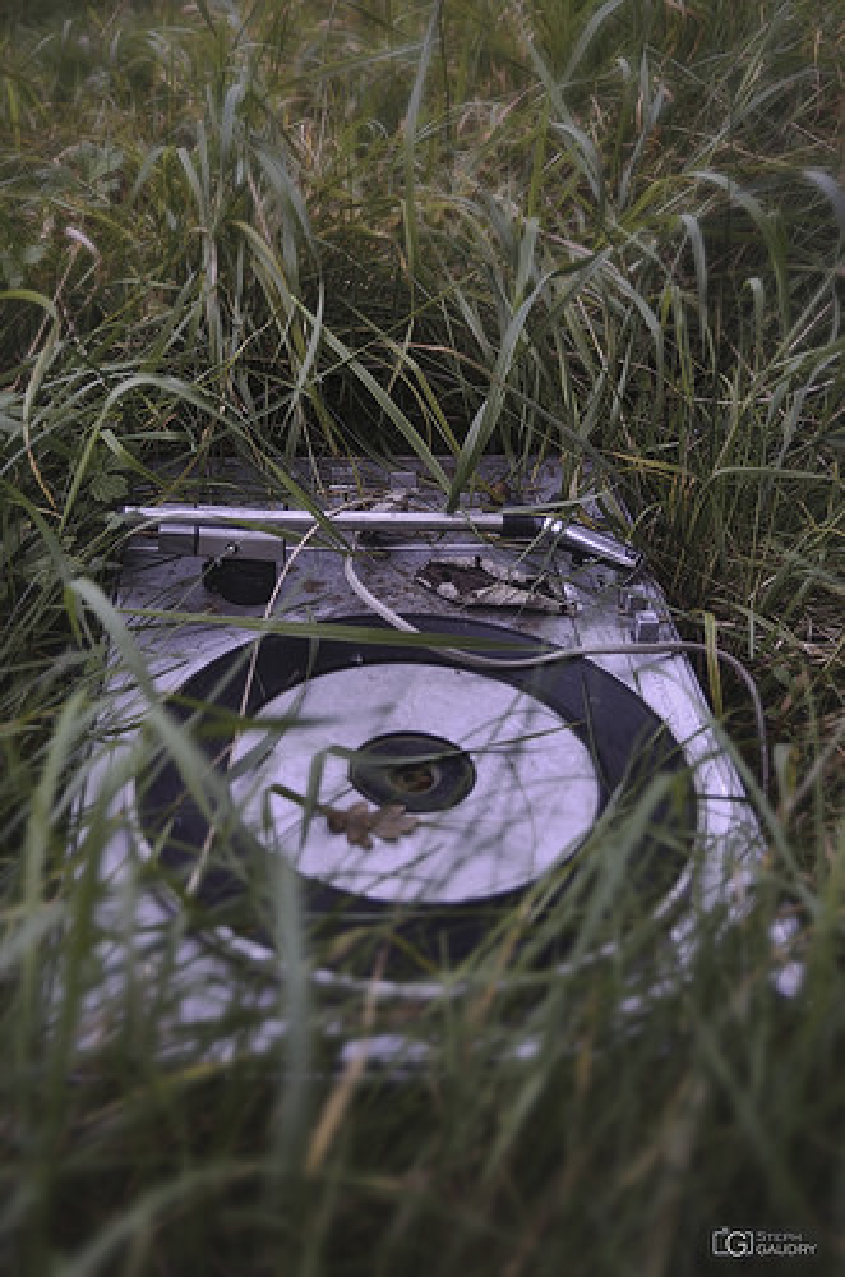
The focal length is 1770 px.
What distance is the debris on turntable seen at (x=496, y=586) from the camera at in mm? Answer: ~1107 millimetres
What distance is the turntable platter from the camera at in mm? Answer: ~969 millimetres
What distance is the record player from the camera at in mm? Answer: ~990 millimetres
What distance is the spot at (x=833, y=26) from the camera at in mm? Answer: ~1425 millimetres
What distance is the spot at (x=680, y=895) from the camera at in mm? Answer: ~852 millimetres
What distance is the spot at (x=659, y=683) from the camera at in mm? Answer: ~1030 millimetres
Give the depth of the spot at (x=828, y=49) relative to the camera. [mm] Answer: ~1418 millimetres
